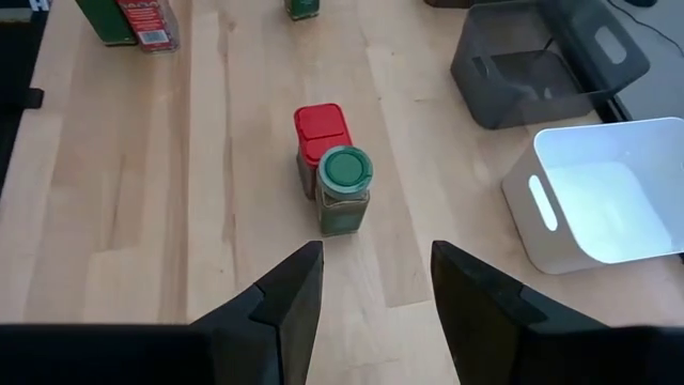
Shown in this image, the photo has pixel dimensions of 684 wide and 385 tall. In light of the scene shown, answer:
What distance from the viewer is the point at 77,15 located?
46.5 centimetres

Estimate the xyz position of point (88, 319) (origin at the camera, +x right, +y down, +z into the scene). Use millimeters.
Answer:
(-232, 113, 311)

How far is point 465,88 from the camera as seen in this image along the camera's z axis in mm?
452

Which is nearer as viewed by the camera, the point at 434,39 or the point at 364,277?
the point at 364,277

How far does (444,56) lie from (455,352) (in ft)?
1.601

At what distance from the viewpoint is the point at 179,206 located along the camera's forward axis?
0.364 m

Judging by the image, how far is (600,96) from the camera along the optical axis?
1.431 feet

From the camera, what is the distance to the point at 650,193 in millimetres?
415

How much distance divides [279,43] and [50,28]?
0.979 ft

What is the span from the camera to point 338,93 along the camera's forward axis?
1.471 ft

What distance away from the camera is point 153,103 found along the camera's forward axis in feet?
1.365

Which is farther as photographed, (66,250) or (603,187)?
(603,187)

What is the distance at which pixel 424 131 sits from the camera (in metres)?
0.436

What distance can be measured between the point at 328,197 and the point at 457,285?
0.690ft

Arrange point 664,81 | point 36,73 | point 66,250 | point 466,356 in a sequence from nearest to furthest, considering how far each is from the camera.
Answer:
point 466,356, point 66,250, point 36,73, point 664,81

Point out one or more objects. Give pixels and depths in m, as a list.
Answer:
- tin [320, 135]: 0.320 m

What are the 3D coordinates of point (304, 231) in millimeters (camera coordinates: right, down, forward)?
(-42, 39, 365)

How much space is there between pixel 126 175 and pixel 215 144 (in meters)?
0.098
